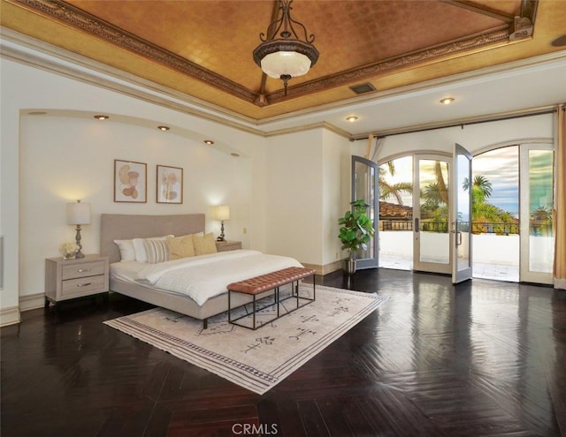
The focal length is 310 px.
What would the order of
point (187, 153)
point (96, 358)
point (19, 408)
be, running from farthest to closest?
point (187, 153) > point (96, 358) > point (19, 408)

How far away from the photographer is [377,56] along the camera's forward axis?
4082 millimetres

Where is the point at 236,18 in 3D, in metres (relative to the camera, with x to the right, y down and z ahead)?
(-0.53, -2.31, 3.56)

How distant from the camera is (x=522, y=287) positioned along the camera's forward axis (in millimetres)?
5336

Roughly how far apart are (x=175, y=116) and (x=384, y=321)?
444cm

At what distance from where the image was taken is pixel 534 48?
11.8ft

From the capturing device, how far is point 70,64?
3.79 meters

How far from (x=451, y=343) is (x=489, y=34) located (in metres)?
3.41

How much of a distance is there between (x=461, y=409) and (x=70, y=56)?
519cm

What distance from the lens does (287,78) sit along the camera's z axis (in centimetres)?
311

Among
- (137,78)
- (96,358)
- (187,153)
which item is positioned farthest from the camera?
(187,153)

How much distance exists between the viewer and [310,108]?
570 cm

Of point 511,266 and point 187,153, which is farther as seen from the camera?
point 511,266

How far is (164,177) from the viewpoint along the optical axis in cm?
563

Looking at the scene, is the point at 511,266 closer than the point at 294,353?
No

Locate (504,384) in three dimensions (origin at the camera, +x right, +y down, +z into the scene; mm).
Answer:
(1680, 1261, 2350)

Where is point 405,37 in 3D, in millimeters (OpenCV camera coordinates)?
(1465, -2169, 3707)

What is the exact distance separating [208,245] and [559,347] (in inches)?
186

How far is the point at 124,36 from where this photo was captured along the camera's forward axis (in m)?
3.55

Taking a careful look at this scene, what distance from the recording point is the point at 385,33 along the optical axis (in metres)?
3.69

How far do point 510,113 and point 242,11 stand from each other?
4.97m

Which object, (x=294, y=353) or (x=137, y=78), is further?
(x=137, y=78)

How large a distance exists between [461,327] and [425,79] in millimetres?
3408
